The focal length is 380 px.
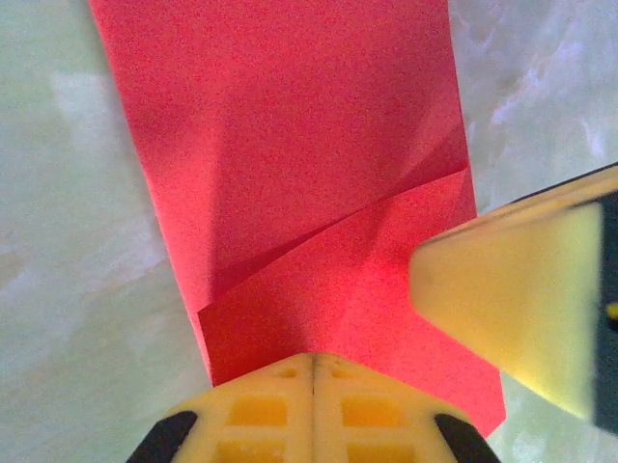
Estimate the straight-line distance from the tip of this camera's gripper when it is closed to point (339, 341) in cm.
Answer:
0.8

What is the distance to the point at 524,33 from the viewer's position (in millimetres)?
137

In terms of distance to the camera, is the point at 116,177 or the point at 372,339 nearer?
the point at 116,177

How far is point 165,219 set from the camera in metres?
0.075

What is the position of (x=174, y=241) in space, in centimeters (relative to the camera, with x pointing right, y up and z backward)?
(-2.7, -0.2, -7.6)

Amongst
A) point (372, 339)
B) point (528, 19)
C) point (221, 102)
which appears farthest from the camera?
point (528, 19)

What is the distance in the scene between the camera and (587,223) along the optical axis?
0.193 feet

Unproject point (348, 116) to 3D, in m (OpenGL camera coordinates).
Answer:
(0.010, 0.029, -0.096)

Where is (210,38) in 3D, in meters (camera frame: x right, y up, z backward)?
(-0.020, 0.039, -0.077)

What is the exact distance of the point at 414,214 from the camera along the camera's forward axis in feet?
0.365

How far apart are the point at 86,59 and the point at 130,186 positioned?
23mm

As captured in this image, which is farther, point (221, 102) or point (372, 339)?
point (372, 339)

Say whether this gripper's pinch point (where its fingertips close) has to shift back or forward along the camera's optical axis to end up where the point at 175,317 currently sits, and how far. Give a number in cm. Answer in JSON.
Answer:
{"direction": "back", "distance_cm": 1.7}

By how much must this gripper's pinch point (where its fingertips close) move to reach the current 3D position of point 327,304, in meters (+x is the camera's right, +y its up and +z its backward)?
(0.004, 0.011, -0.002)

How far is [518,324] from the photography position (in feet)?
0.222

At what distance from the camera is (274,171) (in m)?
0.087

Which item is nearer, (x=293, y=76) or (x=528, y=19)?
(x=293, y=76)

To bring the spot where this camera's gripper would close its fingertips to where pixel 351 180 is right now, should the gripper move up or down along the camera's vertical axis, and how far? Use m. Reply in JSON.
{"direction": "up", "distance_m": 0.043}

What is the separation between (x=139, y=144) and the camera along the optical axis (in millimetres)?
72

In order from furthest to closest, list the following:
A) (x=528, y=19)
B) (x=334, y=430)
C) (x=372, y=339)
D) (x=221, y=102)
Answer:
(x=528, y=19) > (x=372, y=339) > (x=221, y=102) > (x=334, y=430)

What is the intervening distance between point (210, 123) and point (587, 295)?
0.075 metres

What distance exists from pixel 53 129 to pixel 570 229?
0.288 ft

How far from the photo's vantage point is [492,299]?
7.1cm

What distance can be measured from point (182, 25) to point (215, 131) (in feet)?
0.069

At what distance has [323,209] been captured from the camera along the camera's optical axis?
0.094 metres

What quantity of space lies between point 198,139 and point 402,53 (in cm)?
6.4

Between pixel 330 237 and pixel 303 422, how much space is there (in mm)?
46
